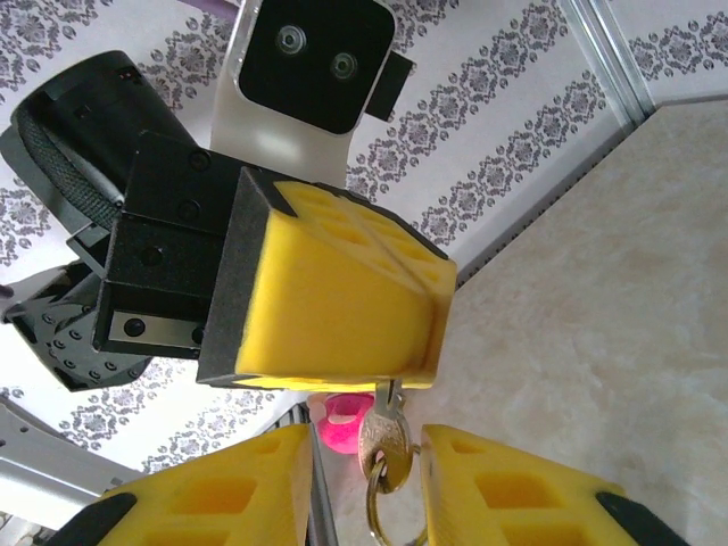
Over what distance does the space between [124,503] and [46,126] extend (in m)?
0.184

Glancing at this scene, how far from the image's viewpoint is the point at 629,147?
2.112ft

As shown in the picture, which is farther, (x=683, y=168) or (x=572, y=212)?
(x=572, y=212)

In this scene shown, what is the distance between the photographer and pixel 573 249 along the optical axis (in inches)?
21.96

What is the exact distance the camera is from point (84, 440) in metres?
0.674

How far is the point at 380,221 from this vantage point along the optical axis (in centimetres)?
12.9

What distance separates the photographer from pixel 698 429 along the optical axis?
31.5 centimetres

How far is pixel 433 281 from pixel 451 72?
64.0 cm

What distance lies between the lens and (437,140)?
67.5 cm

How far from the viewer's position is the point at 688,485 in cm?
29.5

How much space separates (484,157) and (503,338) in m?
0.314

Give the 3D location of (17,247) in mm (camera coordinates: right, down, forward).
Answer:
(-417, -37, 533)

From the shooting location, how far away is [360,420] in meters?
0.502

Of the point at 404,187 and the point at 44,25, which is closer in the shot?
the point at 44,25

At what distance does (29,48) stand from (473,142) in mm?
578

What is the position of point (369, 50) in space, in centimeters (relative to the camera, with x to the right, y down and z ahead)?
(0.2, -7.0, 13.8)

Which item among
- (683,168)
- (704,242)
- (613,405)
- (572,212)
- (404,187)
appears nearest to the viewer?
(613,405)

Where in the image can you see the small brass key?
(383, 437)
